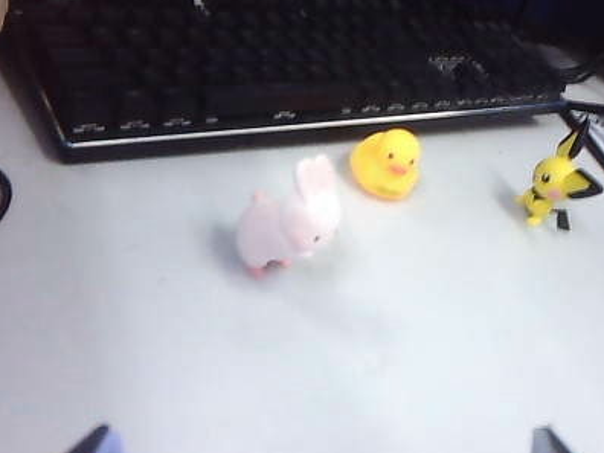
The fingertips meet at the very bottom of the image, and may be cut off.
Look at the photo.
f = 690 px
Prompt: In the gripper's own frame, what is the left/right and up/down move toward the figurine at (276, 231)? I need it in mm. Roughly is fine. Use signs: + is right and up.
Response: [-46, -107]

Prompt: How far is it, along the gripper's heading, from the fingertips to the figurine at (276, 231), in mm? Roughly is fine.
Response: 203

